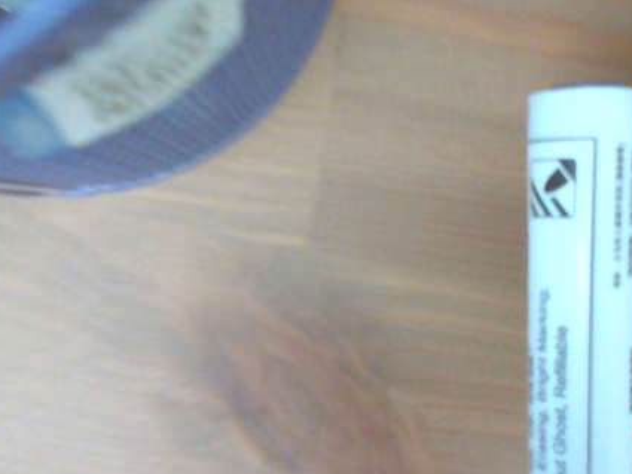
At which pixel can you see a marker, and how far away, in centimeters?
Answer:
(586, 327), 12.5 centimeters
